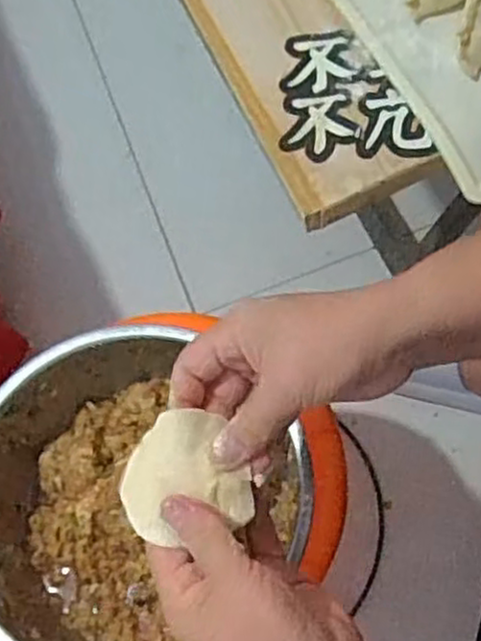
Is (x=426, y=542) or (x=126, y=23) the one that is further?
(x=126, y=23)

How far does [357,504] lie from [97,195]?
556 mm

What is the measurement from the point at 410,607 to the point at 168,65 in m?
0.71

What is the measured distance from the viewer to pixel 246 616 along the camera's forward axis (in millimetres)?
292

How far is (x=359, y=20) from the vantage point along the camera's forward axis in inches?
14.88

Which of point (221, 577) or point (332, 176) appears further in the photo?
point (332, 176)

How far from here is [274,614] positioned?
28.9cm

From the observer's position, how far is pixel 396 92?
36.0 centimetres

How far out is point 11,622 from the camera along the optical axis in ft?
1.49

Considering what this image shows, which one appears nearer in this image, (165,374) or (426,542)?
(165,374)

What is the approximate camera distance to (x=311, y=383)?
33.7cm

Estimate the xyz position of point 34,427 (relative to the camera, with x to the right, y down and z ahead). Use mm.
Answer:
(-144, 80, 537)

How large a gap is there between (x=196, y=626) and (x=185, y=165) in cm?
74.2

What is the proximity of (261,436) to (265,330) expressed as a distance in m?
0.05

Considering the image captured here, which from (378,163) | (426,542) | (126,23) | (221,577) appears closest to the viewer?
(221,577)

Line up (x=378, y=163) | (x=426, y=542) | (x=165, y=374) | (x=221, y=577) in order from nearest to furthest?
(x=221, y=577), (x=378, y=163), (x=165, y=374), (x=426, y=542)

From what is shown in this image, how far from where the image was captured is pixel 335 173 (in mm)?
352

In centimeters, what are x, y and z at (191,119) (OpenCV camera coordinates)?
(-5.1, -23.9, 94.9)

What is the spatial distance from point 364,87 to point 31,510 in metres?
0.36

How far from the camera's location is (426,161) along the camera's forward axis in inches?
13.52

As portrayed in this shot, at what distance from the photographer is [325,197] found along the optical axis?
0.35 meters

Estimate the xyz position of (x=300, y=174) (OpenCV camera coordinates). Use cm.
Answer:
(3.1, -6.7, 35.4)

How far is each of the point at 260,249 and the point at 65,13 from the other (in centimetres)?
51.7
